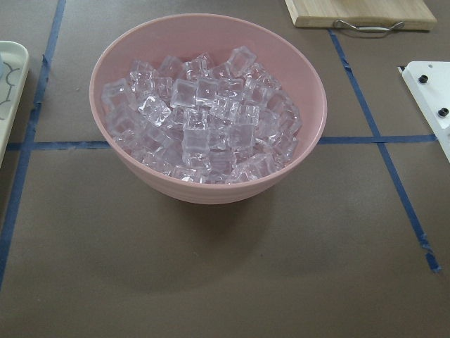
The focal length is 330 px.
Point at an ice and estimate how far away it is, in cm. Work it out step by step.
Location: (183, 89)
Endpoints: (183, 105), (184, 80)
Size in the image = √((184 - 183)² + (105 - 80)²) = 25 px
Physical size ≈ 2.5 cm
Distance from the camera = focal length × physical size / size in the image = 330 × 2.5 / 25 = 33.0 cm
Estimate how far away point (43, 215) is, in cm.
30.0
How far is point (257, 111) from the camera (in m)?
0.310
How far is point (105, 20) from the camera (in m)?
0.454
